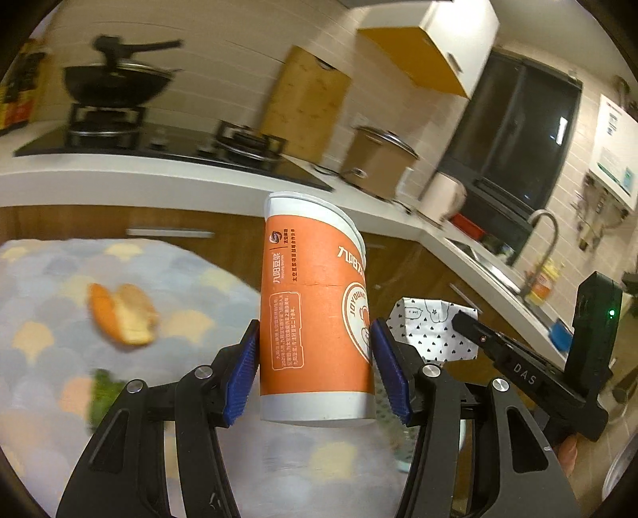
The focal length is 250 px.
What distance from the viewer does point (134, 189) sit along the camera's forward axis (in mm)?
254

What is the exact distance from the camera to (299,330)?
9.5cm

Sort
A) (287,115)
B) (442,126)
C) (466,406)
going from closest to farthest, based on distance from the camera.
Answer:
(466,406) → (287,115) → (442,126)

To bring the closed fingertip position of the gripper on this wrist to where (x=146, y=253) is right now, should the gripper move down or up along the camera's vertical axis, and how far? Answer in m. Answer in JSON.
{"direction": "up", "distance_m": 0.050}

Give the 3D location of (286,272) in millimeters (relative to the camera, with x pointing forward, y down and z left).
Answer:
(109, 4, 14)

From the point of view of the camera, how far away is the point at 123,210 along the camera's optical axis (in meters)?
0.264

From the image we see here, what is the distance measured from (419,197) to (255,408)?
1447mm

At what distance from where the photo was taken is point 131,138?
33.2 centimetres

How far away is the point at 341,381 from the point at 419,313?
146mm

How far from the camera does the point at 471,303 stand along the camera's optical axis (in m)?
0.656

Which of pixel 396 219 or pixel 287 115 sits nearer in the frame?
pixel 396 219

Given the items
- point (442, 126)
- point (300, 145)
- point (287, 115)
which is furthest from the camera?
point (442, 126)

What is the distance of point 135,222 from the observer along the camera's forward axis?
290mm

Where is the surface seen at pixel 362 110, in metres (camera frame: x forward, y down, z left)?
(1.008, -0.742, -0.211)

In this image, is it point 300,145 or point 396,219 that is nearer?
point 396,219

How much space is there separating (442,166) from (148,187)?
1.504 metres

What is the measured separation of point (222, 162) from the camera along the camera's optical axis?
1.286ft

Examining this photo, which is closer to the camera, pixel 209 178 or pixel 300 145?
pixel 209 178

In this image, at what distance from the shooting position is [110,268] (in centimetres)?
22.5

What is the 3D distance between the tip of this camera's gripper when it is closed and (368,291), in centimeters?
74.5

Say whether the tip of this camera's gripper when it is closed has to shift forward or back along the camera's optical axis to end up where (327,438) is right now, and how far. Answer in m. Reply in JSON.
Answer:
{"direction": "forward", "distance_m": 0.069}

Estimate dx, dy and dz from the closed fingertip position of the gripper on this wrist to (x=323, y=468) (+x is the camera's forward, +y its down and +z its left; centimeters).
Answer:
(3.9, 15.5, -0.4)

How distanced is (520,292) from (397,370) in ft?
3.727

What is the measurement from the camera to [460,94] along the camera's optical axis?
85.2cm

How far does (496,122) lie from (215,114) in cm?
151.6

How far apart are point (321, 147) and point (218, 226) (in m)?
0.749

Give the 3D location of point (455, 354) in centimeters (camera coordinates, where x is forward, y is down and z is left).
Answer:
(19.1, 8.4, -12.7)
